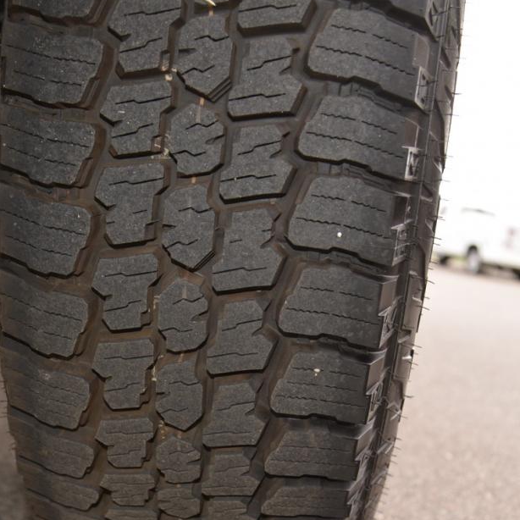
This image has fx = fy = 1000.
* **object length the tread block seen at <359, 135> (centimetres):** 5.5
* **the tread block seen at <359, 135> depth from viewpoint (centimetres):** 49.3
